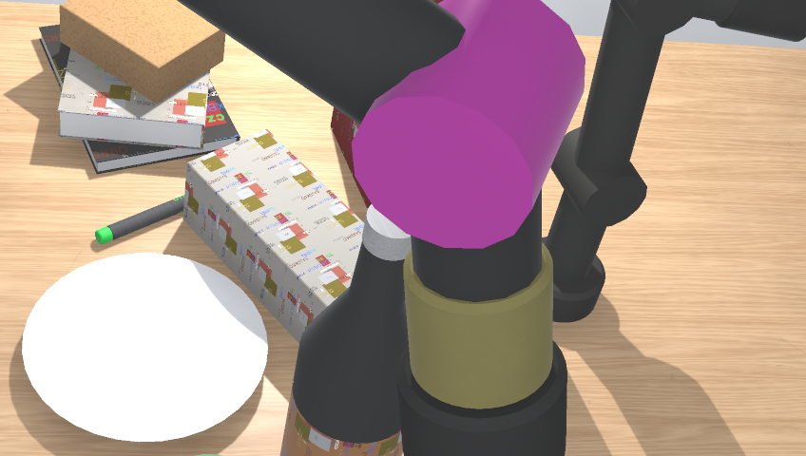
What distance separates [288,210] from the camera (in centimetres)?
102.2

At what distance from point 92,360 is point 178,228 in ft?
0.50

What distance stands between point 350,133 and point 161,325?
0.25 m

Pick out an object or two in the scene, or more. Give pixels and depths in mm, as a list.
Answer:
- bottle (355, 357): 743 mm

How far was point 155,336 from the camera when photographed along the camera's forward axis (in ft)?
3.26

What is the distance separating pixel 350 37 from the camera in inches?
18.54

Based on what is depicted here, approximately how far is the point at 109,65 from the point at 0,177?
0.13 metres

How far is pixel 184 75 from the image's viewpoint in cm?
112.6

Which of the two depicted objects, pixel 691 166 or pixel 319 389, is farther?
pixel 691 166

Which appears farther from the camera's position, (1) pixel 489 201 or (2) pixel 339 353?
(2) pixel 339 353

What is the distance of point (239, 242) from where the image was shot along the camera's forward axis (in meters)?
1.03

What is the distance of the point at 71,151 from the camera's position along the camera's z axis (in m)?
1.12

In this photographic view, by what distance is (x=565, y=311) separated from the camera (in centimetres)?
106.2

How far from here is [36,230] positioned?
105.3cm

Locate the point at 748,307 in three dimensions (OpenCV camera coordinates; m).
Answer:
(0.292, 0.067, 1.125)

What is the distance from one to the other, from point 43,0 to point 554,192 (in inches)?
24.04

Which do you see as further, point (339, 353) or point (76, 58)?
point (76, 58)

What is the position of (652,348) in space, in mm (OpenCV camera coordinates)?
(201, 97, 1074)
